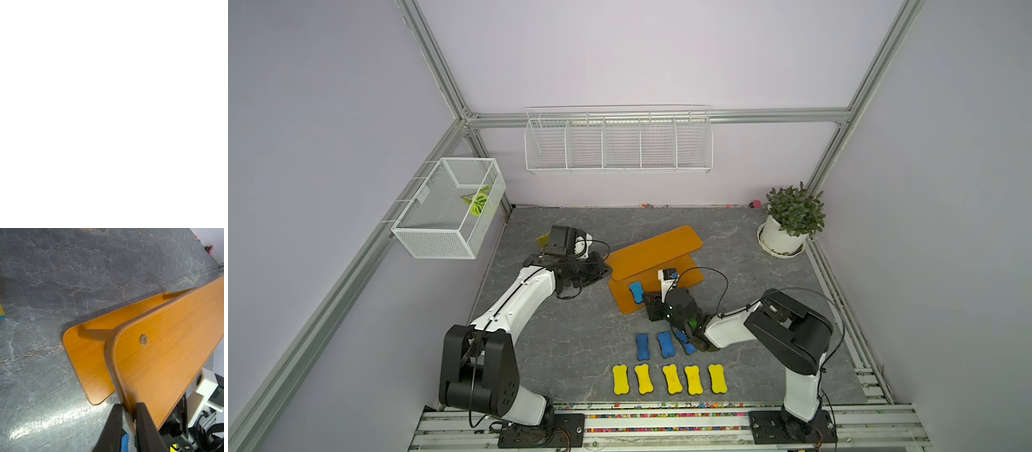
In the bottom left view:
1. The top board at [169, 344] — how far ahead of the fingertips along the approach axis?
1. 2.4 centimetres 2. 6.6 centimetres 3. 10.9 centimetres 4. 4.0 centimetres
4. 4.0 centimetres
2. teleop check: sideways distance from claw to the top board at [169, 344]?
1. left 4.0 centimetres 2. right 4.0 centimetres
2. right 4.0 centimetres
